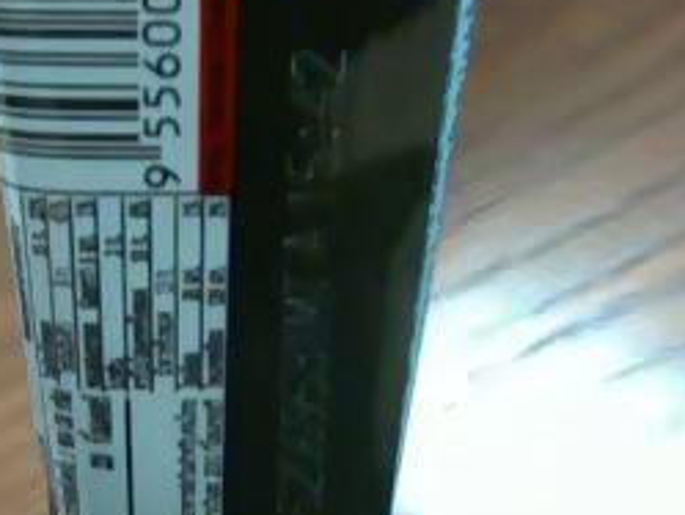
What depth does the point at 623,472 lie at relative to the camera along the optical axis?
12.8cm

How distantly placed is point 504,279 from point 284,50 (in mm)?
69

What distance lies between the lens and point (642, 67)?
10.5 centimetres

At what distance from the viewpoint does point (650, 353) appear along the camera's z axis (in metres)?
0.120

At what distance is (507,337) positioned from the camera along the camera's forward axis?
121mm

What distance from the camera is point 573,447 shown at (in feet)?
0.416

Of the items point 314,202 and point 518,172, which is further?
point 518,172

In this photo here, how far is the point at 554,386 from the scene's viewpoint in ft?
0.404

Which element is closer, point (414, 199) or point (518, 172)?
point (414, 199)

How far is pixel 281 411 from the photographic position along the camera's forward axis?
61 millimetres

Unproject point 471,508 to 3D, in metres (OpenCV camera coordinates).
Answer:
(0.018, 0.037, 0.133)

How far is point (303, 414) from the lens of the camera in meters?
0.061

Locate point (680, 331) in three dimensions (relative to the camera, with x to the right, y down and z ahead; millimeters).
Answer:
(41, 10, 118)

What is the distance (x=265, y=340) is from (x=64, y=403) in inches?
0.58

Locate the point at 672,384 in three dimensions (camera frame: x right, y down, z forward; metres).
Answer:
(0.041, 0.016, 0.121)

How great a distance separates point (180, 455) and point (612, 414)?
79 millimetres

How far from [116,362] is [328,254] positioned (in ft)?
0.052

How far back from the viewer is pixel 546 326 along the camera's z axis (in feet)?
0.392

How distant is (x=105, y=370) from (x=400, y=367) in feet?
0.066
